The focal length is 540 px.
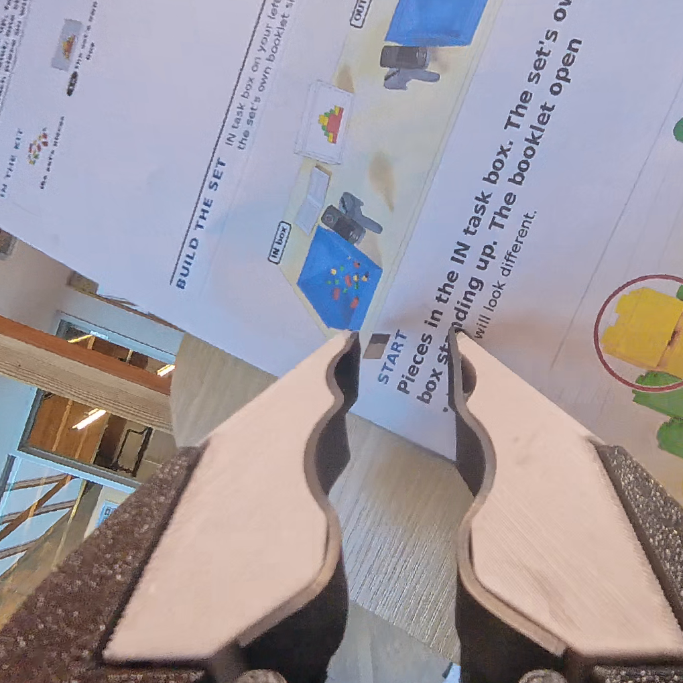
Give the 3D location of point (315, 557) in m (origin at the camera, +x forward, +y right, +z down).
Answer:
(0.073, -0.003, 0.030)

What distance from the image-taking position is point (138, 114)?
8.19 inches

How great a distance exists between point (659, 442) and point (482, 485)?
6.5 centimetres

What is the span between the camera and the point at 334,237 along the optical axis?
0.536 feet

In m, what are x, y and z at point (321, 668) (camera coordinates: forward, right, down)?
(0.073, -0.003, 0.047)

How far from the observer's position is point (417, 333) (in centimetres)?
15.0

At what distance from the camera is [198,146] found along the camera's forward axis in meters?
0.192

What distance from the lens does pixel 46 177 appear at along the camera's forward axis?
0.232 meters

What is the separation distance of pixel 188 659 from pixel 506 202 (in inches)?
4.82

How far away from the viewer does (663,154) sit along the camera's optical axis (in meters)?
0.127

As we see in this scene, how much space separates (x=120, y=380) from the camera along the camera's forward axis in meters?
2.346

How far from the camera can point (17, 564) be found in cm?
406.3

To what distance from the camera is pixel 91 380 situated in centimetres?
235.3

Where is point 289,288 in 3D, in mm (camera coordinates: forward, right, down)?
(170, -14, -15)
